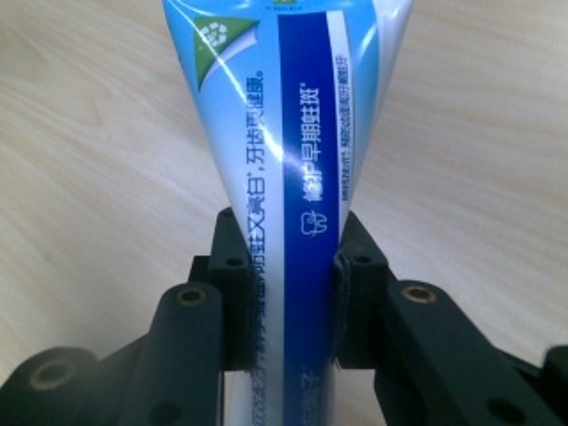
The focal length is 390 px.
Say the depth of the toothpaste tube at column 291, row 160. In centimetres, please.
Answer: 7.9 centimetres.
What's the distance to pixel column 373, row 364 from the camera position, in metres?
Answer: 0.080 metres.
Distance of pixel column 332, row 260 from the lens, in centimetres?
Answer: 8.2 centimetres.
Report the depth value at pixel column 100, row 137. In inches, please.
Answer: 9.8 inches.
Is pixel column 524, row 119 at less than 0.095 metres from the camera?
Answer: No.
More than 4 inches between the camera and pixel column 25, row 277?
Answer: Yes.
